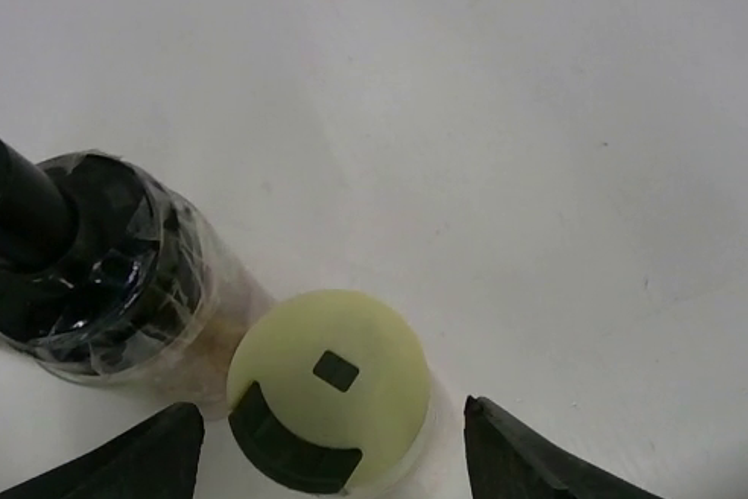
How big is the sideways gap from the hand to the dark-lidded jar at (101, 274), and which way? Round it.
left 6 centimeters
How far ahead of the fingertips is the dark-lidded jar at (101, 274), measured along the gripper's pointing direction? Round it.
2 centimeters
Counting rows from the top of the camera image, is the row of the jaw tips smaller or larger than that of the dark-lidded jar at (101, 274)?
larger
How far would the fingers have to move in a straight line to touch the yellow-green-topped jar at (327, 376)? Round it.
2 centimeters
